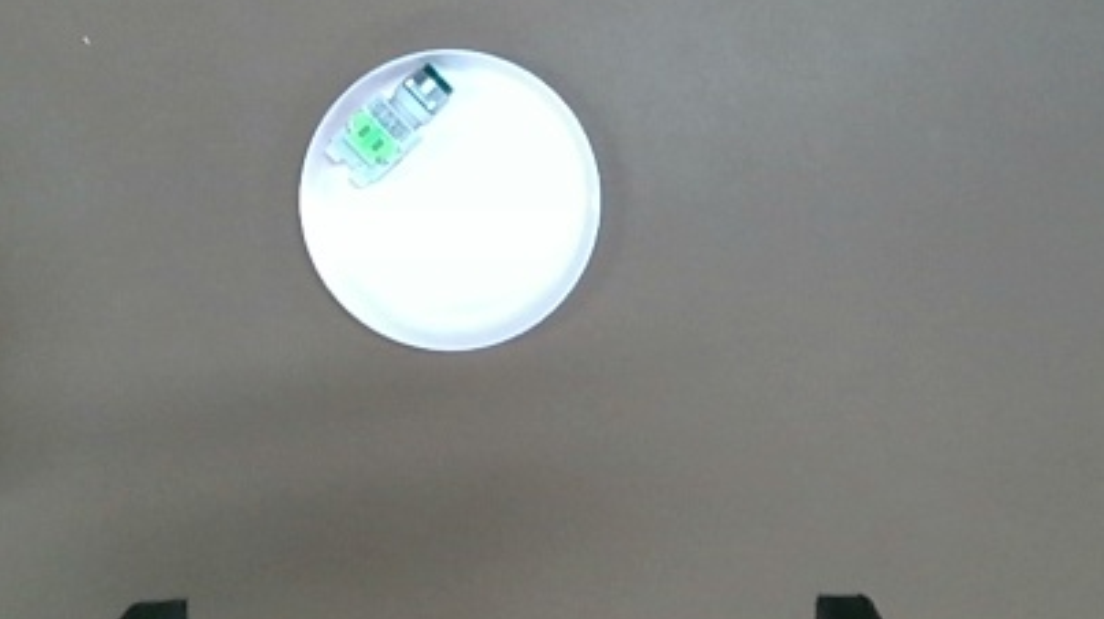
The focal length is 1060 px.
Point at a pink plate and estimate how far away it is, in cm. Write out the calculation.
Location: (486, 253)
Edges: (299, 201), (601, 201)
Size in pixels = 601 - 299 = 302 px
True size: about 18.6 cm
Distance from the camera = focal length * true size / size in pixels = 1060 * 18.6 / 302 = 65.3 cm
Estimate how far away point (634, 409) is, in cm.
67.7
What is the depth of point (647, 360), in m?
0.677
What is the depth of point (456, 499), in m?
0.678
